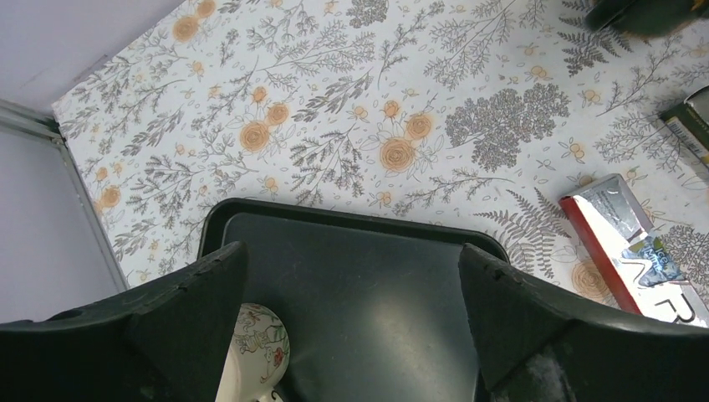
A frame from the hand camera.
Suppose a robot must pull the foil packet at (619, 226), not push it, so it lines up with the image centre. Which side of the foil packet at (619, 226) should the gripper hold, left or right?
Left
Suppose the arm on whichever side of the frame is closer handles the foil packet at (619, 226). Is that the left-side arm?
No
